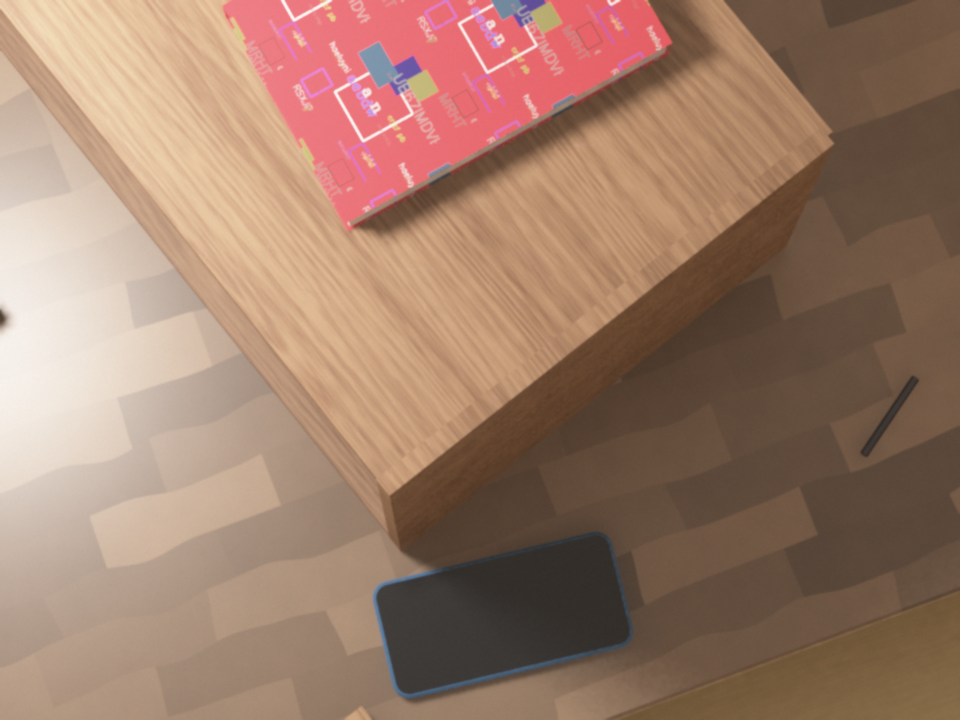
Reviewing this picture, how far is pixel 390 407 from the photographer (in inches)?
71.59

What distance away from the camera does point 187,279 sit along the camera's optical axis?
2107mm

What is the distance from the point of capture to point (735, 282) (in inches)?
82.60

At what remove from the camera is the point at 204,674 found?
6.830 ft

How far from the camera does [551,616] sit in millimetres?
2079

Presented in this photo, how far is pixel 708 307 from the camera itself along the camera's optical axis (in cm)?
211.4

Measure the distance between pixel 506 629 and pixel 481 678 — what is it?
0.106ft

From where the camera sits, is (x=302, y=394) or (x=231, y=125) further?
(x=302, y=394)

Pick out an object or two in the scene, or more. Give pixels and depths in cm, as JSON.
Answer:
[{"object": "phone", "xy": [502, 615], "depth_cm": 207.9}]

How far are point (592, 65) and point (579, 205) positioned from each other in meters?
0.073

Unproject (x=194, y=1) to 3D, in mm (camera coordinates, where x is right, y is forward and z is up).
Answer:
(-150, 1852, 188)

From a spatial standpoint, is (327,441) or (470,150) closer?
(470,150)

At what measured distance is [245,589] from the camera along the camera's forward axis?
6.856 feet

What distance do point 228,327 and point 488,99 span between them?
1.123 feet

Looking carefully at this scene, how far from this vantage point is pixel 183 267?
2109 mm

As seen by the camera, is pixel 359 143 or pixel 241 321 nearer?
pixel 359 143

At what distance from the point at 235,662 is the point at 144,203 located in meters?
0.280

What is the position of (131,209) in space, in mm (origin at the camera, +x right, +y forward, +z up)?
(-209, 2114, 90)
